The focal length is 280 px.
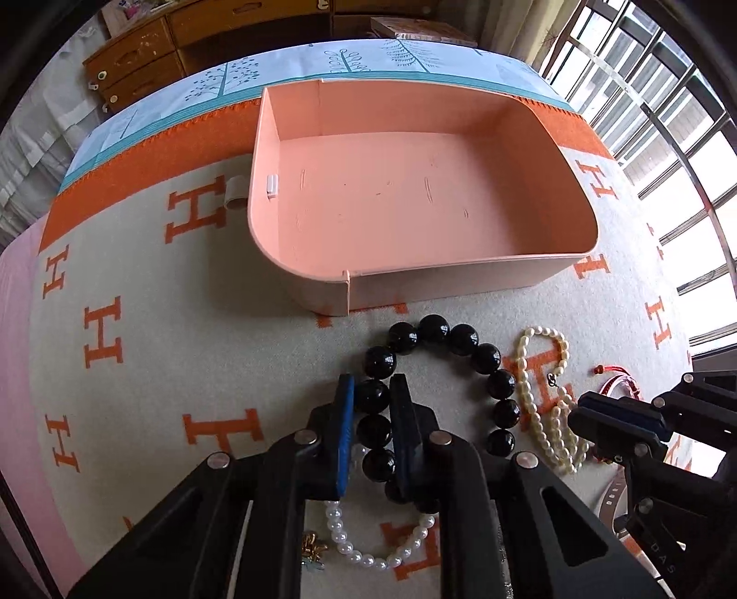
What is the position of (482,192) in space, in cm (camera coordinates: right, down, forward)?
(6.6, -6.9, 14.3)

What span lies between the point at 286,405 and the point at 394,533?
0.255 ft

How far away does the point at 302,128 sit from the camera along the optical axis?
0.480 ft

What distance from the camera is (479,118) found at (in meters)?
0.145

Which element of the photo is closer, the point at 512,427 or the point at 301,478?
the point at 301,478

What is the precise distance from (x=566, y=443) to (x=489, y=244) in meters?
0.116

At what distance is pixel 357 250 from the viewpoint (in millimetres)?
130

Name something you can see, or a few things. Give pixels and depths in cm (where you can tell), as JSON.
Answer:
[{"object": "black bead bracelet", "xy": [461, 341]}, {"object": "pink open box", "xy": [415, 194], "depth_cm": 14.0}]

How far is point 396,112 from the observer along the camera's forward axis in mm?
144

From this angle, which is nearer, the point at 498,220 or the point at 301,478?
the point at 301,478

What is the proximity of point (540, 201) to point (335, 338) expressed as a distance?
131mm

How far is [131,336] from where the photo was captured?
114 millimetres

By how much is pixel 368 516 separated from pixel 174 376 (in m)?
0.111

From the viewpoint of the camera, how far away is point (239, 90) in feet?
0.549

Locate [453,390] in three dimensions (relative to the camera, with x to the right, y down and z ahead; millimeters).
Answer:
(38, 34, 118)

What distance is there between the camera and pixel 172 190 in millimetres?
138

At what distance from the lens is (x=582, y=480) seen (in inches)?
4.17

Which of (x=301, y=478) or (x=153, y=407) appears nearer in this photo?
(x=301, y=478)
